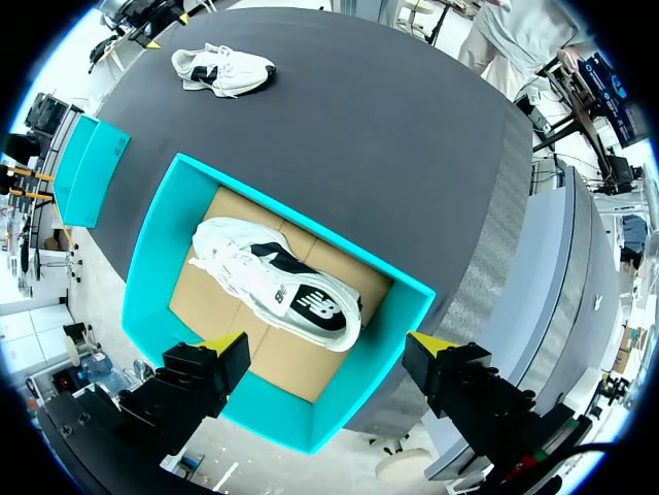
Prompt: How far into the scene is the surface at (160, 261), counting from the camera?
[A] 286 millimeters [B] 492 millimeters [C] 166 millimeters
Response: A

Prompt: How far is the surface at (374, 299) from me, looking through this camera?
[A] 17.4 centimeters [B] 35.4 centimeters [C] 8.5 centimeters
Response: B

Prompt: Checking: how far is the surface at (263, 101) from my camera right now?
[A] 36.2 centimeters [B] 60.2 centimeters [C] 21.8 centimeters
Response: A

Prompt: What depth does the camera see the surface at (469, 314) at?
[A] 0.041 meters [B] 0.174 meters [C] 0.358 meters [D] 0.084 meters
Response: C

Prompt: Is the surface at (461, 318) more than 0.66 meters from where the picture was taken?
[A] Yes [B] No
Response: B

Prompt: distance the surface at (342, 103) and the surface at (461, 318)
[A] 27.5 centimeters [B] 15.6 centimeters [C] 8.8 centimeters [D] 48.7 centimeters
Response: D

